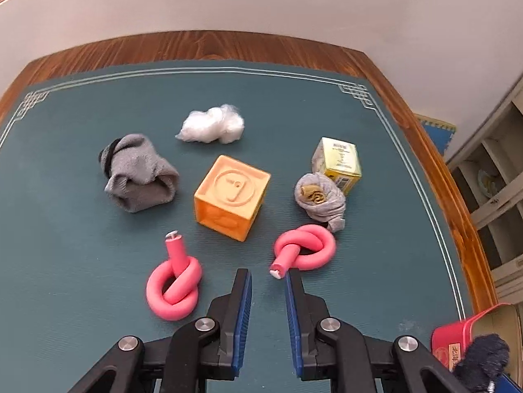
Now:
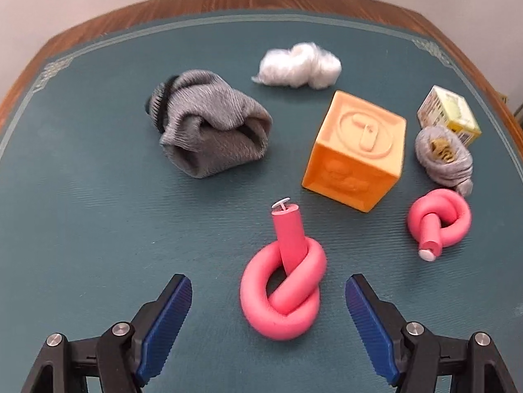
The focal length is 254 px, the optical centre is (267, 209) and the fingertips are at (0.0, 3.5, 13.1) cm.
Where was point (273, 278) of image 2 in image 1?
[168, 282]
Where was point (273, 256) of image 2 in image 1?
[168, 268]
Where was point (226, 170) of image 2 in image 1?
[148, 208]
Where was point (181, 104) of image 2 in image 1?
[117, 165]
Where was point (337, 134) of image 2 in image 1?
[211, 189]
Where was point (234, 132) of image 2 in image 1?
[151, 184]
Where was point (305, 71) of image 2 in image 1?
[213, 131]
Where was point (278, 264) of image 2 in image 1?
[171, 274]
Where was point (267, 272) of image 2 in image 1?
[163, 278]
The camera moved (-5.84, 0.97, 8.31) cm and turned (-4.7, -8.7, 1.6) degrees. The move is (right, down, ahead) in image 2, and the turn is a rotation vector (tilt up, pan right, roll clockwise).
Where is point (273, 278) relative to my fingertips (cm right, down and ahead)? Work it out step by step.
Same point in image 1: (168, 282)
Lens distortion: too large to triangulate
Estimated depth ≈ 15.6 cm
Right of the camera ≈ 0.4 cm
Down from the camera ≈ 4.4 cm
Offset = (right, down, depth) − fingertips = (0.4, 4.4, 15.6) − (0.0, 3.5, 13.1) = (0.4, 0.9, 2.5) cm
Between the fingers? no
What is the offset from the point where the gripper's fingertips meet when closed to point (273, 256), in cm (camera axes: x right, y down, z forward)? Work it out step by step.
Same point in image 1: (168, 268)
Lens distortion: too large to triangulate
Estimated depth ≈ 14.7 cm
Right of the camera = (x − centre x) × depth ÷ focal length = (273 − 267) × 14.7 ÷ 254 = 0.3 cm
Down from the camera = (y − centre y) × depth ÷ focal length = (256 − 209) × 14.7 ÷ 254 = 2.7 cm
Offset = (right, down, depth) − fingertips = (0.3, 2.7, 14.7) − (0.0, 3.5, 13.1) = (0.3, -0.8, 1.6) cm
Between the fingers? no
